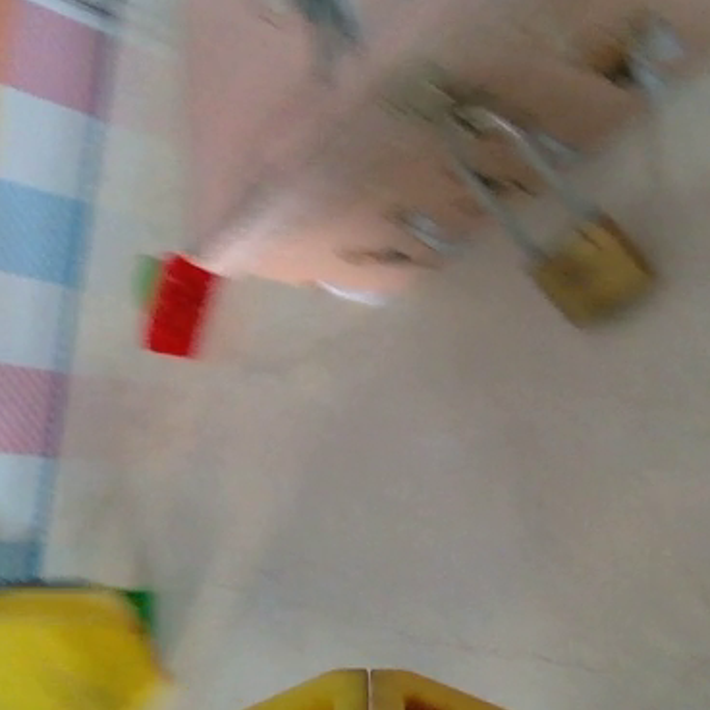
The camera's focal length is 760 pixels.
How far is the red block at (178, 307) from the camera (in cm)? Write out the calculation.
Physical span ≈ 3.1 cm
Opposite edges: (156, 300), (205, 316)
Span in the image = √((205 - 156)² + (316 - 300)²) = 52 px
Depth = focal length × physical span / span in the image = 760 × 3.1 / 52 = 45.3 cm
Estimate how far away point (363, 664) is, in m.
0.323
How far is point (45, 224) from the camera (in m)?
0.751
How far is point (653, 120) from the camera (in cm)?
24.0
